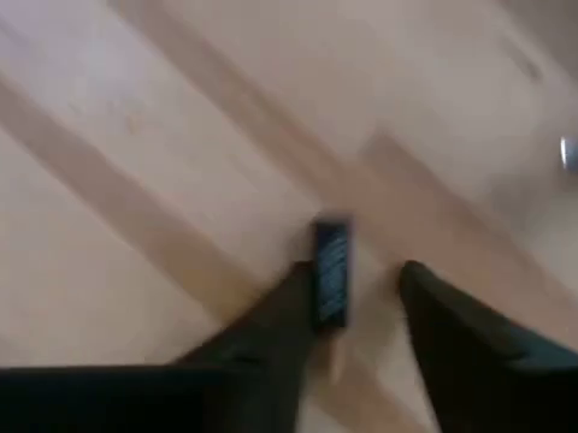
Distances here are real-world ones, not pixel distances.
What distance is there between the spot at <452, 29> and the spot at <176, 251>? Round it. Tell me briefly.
Around 0.08 metres, point to point.

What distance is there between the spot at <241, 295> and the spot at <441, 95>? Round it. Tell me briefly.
Around 0.06 metres, point to point.

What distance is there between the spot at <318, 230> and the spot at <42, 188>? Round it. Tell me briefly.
Around 0.06 metres, point to point.

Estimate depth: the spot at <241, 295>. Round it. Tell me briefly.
Maybe 0.09 metres.

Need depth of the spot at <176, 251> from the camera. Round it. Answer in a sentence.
I'd say 0.09 metres.

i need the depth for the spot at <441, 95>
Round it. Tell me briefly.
Looks like 0.08 metres.

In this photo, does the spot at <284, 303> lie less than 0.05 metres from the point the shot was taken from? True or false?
false

